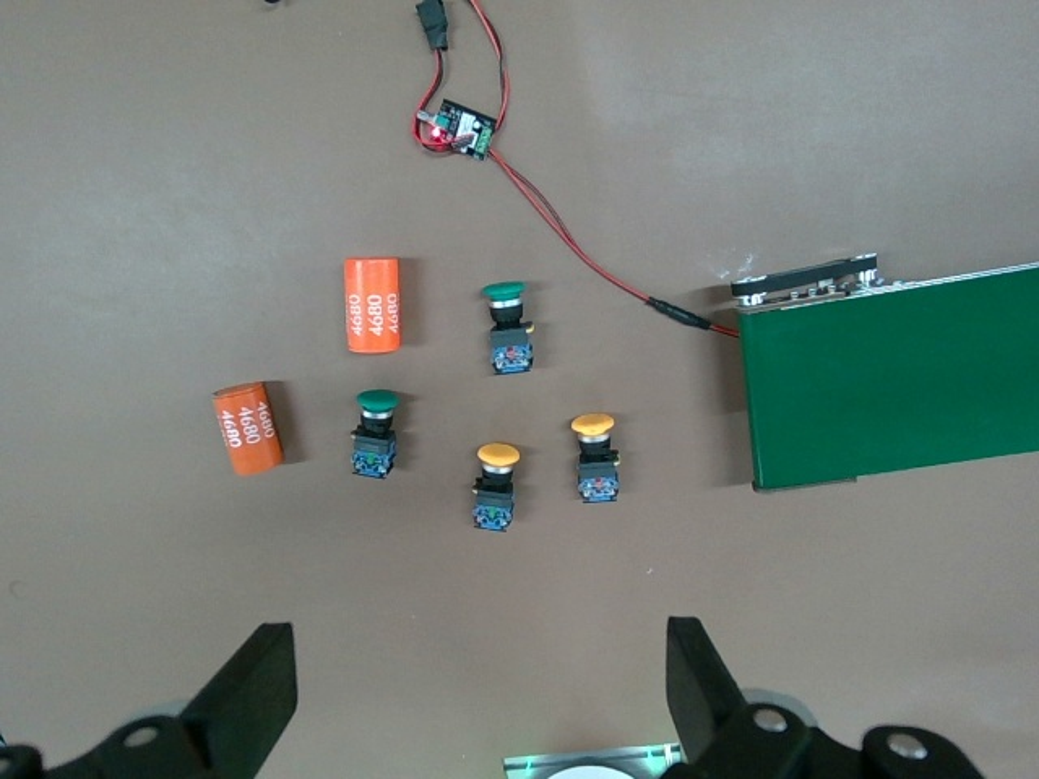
Operator: If this image loads line by line from the bottom up, which of the green button @ <377, 401> or the orange cylinder @ <369, 276> appears on screen first?
Robot: the green button
Operator: If someone viewed this photo upside down, would the orange cylinder @ <369, 276> look lower than the green button @ <377, 401> to them?
Robot: yes
